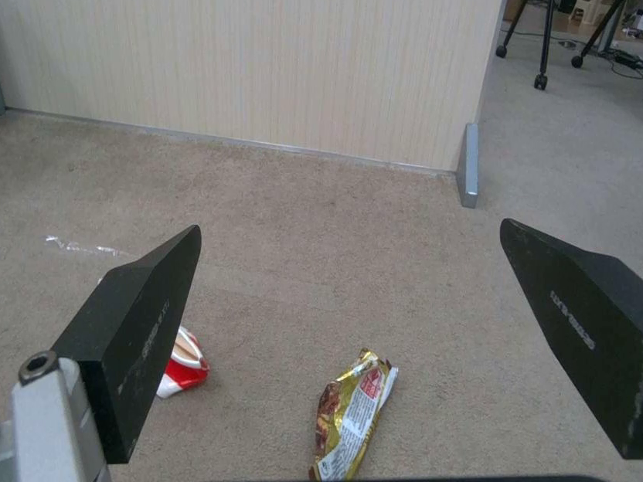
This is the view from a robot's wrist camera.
Prompt: For this image, determine the depth of pixel (593, 211).
Response: ~95.9cm.

Prompt: For this image, determine the depth of pixel (45, 266).
Response: ~63.4cm.

Prompt: For this image, determine the depth of pixel (56, 256).
Response: ~65.5cm.

Prompt: For this image, determine the depth of pixel (335, 41).
Response: ~91.0cm.

Prompt: For this image, determine the depth of pixel (346, 31).
Response: ~89.9cm.

Prompt: For this image, determine the depth of pixel (470, 463).
Response: ~46.9cm.

Prompt: How far away does pixel (561, 154) sit from the point where this was shot?
Response: ~120.4cm.

Prompt: Estimate how far pixel (335, 41) lies from pixel (346, 31) in the physical scene.
Response: ~3.1cm.

